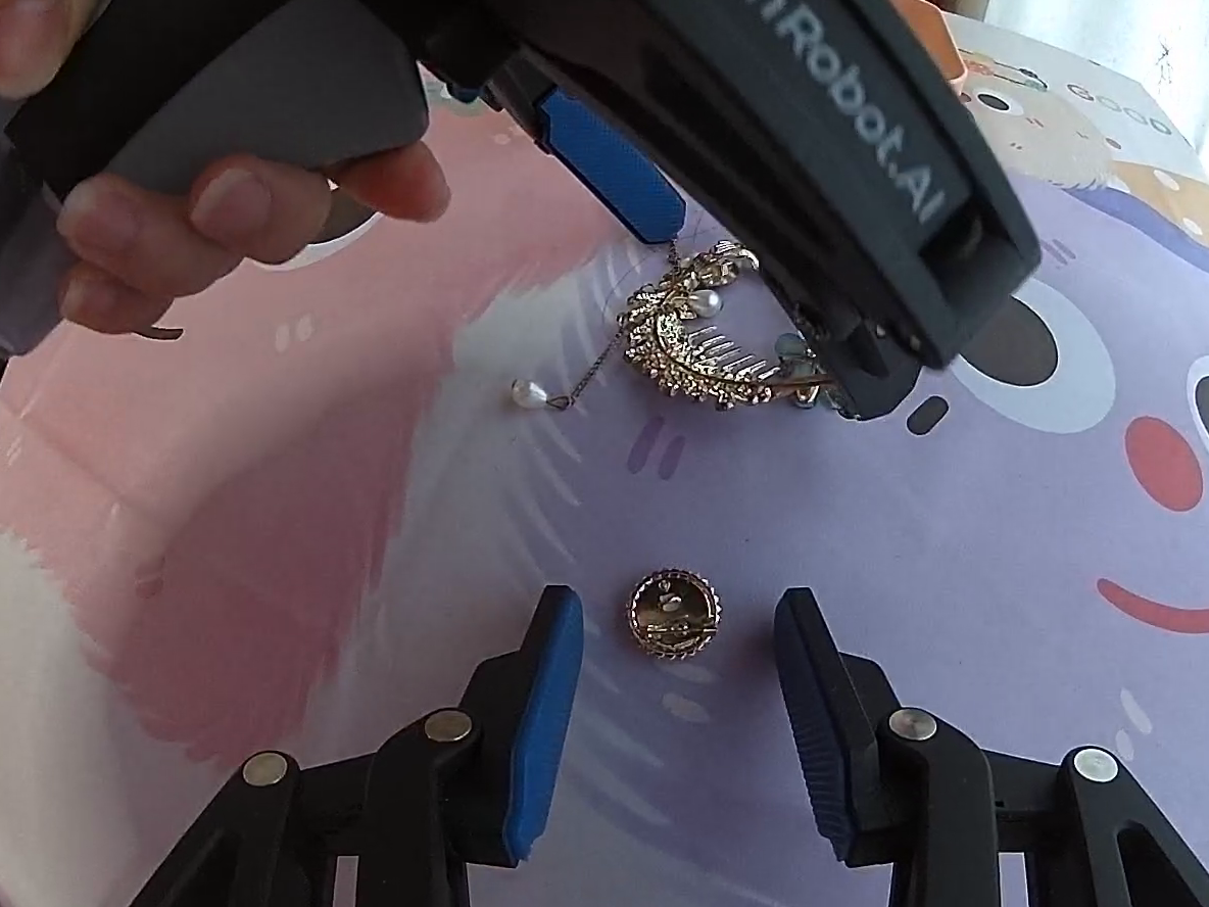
**I'm about to grab the small round gold brooch. How wide is it in inches?**
0.8 inches.

